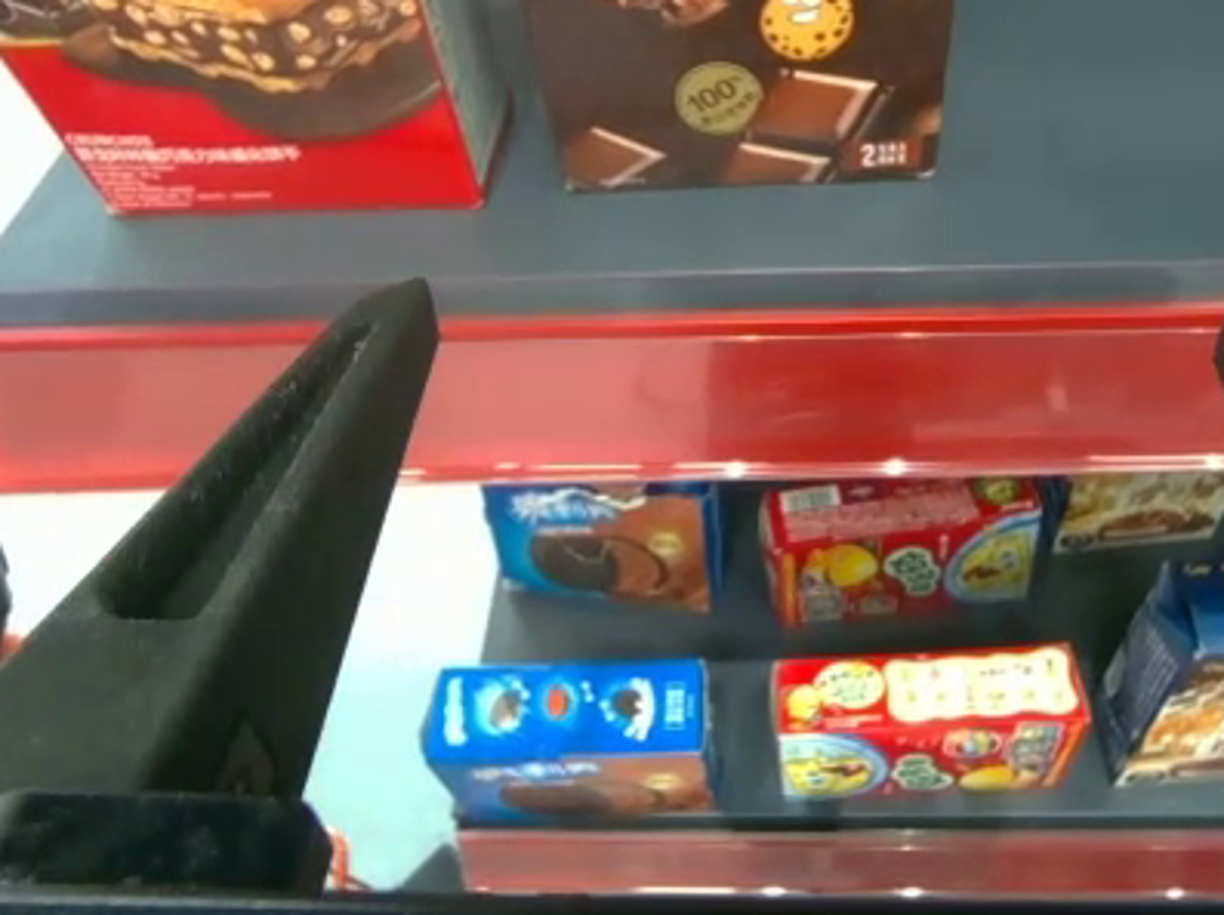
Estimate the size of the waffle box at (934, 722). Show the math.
Real size: about 13.7 cm
Edges: (779, 732), (1087, 714)
Apparent size = sqrt((1087 - 779)^2 + (732 - 714)^2) = 309 px
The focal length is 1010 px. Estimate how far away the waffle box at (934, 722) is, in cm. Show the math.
Depth = focal length * real size / apparent size = 1010 * 13.7 / 309 = 44.8 cm
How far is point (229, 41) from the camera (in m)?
0.191
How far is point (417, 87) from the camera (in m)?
0.202
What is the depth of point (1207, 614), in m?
0.406
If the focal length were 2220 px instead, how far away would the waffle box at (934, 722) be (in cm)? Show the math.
Depth = focal length * real size / apparent size = 2220 * 13.7 / 309 = 98.4 cm
